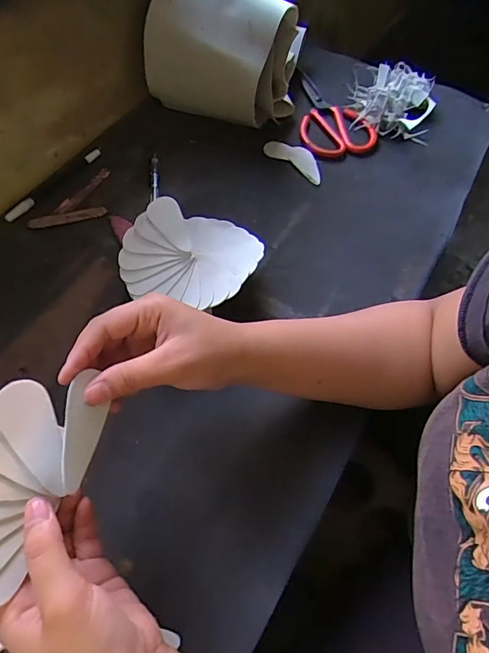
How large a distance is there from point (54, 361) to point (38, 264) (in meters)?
0.116

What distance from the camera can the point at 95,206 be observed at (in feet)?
1.738

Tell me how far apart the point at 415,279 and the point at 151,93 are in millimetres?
435

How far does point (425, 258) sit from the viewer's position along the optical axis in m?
0.515

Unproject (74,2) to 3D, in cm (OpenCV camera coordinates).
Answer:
(-18.2, -34.8, 47.9)

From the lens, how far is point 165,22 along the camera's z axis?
0.546m

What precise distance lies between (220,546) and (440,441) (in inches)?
7.24

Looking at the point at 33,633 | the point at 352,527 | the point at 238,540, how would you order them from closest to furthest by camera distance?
the point at 33,633 < the point at 238,540 < the point at 352,527

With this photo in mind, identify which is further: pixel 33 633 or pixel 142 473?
pixel 142 473

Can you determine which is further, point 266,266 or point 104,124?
point 104,124

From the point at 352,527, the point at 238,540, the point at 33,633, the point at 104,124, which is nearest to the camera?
the point at 33,633

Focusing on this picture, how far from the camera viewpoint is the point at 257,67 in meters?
0.535

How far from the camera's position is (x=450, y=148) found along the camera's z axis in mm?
634

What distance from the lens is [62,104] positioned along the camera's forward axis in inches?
20.81

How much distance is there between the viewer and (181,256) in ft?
1.441

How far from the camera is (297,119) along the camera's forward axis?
63.8 centimetres

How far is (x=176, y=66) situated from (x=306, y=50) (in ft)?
0.823

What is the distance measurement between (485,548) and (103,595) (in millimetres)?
216

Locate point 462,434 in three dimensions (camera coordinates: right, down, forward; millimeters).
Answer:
(142, 71, 307)

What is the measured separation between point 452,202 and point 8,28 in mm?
522

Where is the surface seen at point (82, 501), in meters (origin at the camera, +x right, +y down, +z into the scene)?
(-0.099, 0.107, 0.279)

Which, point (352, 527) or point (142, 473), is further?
point (352, 527)

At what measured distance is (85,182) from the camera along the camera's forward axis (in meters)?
0.552
